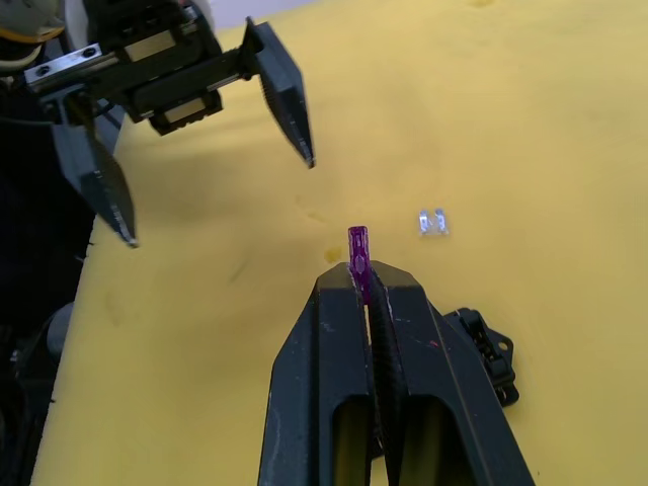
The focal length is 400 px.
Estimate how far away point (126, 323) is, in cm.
26.6
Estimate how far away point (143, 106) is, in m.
0.19
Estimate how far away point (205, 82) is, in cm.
19.2
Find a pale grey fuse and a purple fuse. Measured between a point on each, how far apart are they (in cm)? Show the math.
Pale grey fuse: pixel (433, 222), depth ≈ 25.6 cm
Purple fuse: pixel (358, 253), depth ≈ 10.0 cm
Difference across the image ≈ 6.3 cm
Depth difference = 25.6 − 10.0 = 15.6 cm
Distance = √(difference across the image² + depth difference²) = √(6.3² + 15.6²) = 16.8 cm
